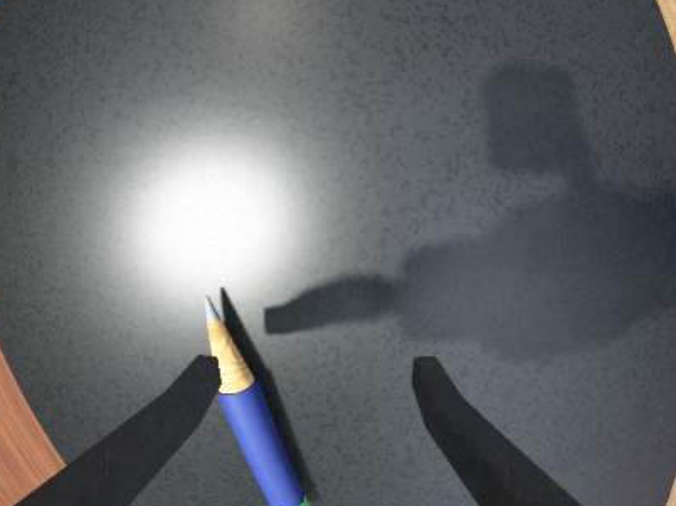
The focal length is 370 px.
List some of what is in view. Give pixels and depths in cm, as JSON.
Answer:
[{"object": "marker", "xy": [254, 426], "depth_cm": 14.6}]

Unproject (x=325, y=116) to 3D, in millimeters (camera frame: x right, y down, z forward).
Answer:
(-5, -52, 138)

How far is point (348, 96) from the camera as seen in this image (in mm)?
136

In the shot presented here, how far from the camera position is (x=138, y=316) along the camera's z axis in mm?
157

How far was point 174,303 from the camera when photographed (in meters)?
0.155

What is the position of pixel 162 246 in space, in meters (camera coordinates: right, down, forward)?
(-0.076, -0.003, 0.150)

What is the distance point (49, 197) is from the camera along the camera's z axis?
147 millimetres

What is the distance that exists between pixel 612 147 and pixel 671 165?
4.5 cm

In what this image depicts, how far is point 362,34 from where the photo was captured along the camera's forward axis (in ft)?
0.427

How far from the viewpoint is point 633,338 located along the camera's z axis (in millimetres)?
153

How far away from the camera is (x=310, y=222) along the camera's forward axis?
0.146m

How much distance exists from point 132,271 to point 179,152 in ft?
0.190

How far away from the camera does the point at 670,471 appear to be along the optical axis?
0.176 metres

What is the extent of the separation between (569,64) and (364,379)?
0.168 meters
